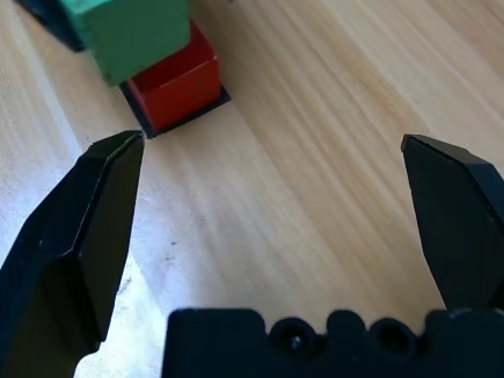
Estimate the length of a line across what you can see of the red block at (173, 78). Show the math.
Real size ~ 4.1 cm
Opposite edges: (137, 101), (214, 54)
Size in the image = sqrt((214 - 137)**2 + (101 - 54)**2) = 90 px
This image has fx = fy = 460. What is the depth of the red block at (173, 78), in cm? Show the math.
Depth = focal length * real size / size in the image = 460 * 4.1 / 90 = 21.0 cm
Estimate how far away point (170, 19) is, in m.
0.168
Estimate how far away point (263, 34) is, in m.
0.264
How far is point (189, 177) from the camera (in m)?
0.227
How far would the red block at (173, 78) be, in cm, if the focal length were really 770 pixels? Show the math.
Depth = focal length * real size / size in the image = 770 * 4.1 / 90 = 35.1 cm
